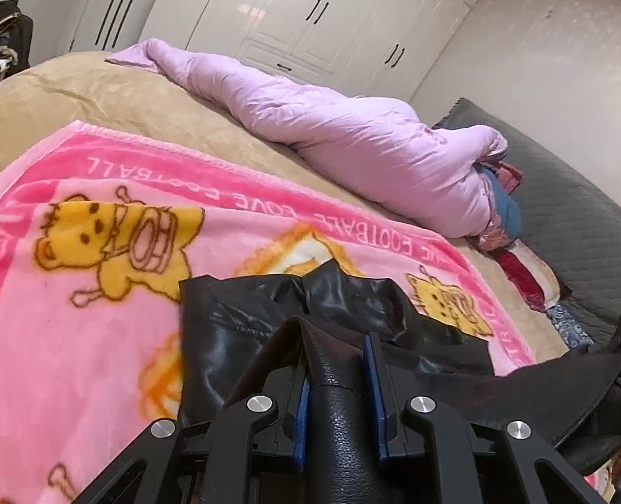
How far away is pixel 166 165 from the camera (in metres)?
0.494

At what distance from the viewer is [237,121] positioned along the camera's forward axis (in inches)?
36.74

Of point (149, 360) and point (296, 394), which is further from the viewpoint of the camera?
point (149, 360)

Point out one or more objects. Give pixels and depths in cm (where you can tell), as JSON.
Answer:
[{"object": "rolled pink quilt", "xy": [348, 148], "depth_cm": 80.9}, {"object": "grey headboard", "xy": [594, 241], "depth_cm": 100.4}, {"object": "tan bed sheet", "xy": [58, 96]}, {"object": "pink cartoon blanket", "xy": [58, 301]}, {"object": "black leather jacket", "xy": [237, 326], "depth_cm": 27.1}]

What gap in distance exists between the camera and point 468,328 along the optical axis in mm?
552

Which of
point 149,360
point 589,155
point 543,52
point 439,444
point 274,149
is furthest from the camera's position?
point 543,52

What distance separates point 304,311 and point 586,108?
206.2 cm

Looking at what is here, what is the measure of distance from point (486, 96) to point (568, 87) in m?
0.685

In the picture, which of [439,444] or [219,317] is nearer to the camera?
[439,444]

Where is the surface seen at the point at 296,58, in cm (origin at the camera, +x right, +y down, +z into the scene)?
(-14.6, -155.1, 217.9)

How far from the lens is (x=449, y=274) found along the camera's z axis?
70.9 centimetres

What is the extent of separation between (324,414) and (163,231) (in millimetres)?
348

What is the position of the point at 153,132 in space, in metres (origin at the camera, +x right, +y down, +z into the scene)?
(-0.355, -0.269, 0.609)

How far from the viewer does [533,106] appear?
153.3 centimetres

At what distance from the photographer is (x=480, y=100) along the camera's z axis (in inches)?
76.09

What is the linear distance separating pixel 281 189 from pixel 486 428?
584mm

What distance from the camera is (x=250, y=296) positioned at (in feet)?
1.013

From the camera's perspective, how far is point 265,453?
0.211ft
